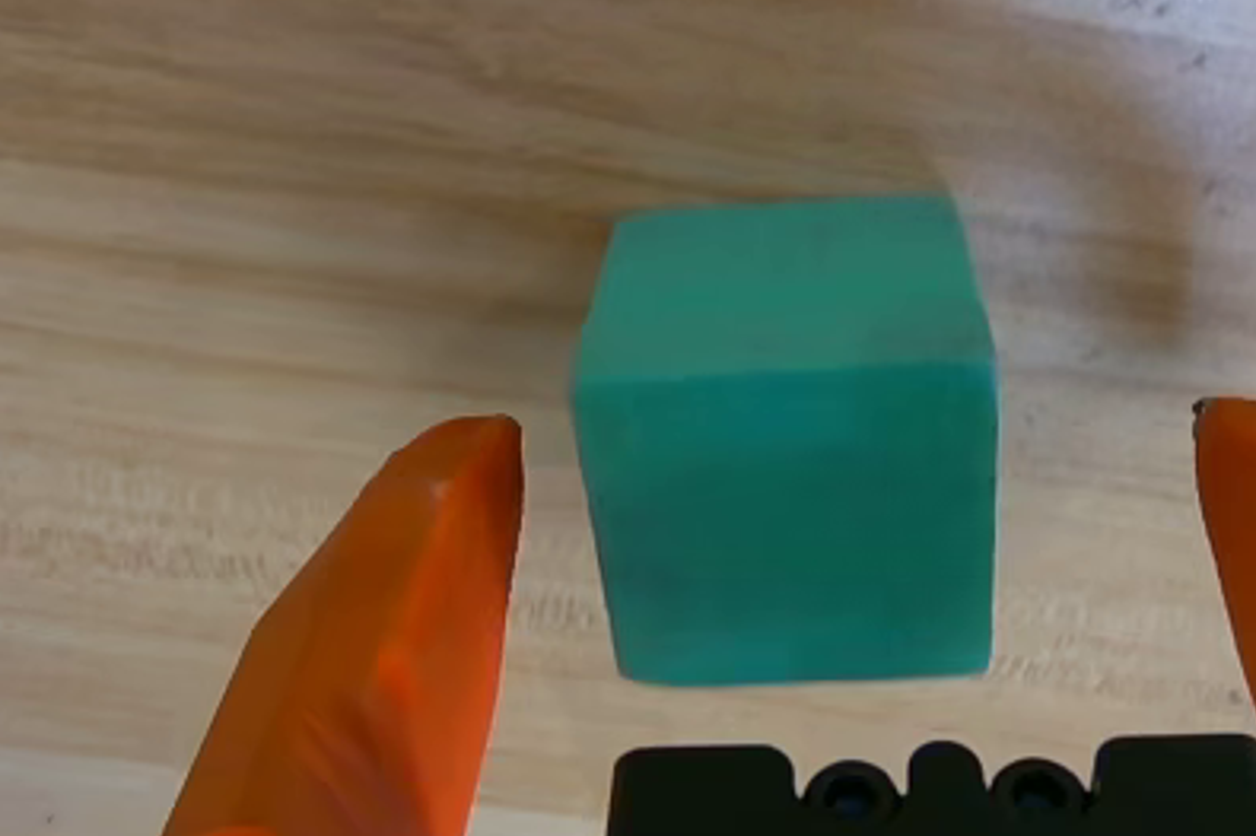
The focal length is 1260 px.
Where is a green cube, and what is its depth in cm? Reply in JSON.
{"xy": [790, 367], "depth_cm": 11.7}
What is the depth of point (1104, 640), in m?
0.186
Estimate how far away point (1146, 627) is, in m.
0.184
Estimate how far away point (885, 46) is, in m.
0.141
